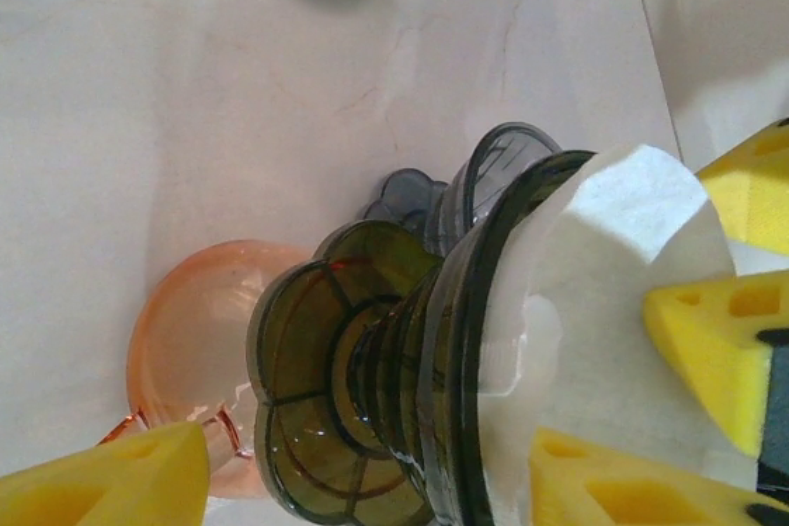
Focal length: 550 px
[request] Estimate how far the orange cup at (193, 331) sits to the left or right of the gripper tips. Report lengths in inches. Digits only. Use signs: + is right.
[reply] -2.5
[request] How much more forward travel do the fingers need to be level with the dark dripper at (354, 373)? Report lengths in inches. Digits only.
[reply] 2.2
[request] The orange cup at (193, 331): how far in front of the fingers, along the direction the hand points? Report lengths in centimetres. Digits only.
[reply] 11.9
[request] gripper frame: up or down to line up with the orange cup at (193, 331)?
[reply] down
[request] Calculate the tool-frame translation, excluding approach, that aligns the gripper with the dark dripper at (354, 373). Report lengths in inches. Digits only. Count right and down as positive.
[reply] 0.1, 1.2
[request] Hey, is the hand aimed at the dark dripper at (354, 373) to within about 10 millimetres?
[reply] No
